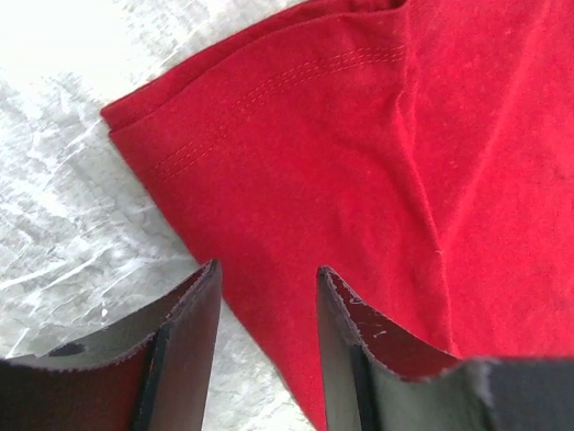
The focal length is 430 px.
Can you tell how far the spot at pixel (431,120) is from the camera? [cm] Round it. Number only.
23
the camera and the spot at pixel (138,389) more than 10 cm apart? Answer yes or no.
No
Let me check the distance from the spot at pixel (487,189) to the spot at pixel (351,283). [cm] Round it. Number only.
11
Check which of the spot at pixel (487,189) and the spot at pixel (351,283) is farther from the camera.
spot at pixel (487,189)
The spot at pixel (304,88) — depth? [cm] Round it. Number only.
18
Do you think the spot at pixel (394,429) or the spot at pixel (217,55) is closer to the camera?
spot at pixel (394,429)
